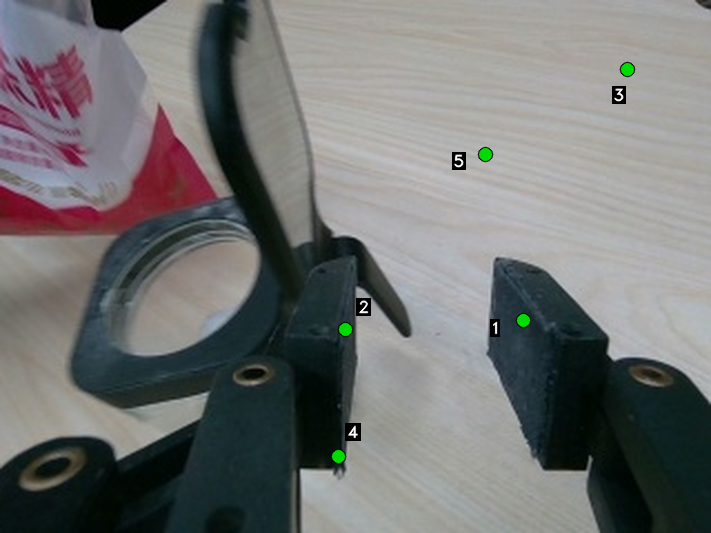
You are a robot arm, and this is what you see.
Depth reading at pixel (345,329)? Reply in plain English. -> The camera sees pixel (345,329) at a depth of 7.6 centimetres.
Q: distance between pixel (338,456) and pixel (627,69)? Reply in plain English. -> The actual distance between pixel (338,456) and pixel (627,69) is close to 32.0 centimetres.
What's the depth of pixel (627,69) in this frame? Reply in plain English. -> The distance between the lens and pixel (627,69) is 29.3 centimetres.
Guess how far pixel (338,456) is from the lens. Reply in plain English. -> From the viewpoint of this photo, pixel (338,456) is 7.2 centimetres away.
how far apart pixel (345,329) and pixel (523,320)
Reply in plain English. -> The estimated distance from pixel (523,320) to pixel (345,329) is 3.4 centimetres.
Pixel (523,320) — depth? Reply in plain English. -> The z-distance from the camera to pixel (523,320) is 8.7 centimetres.
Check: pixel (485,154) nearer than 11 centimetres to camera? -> No.
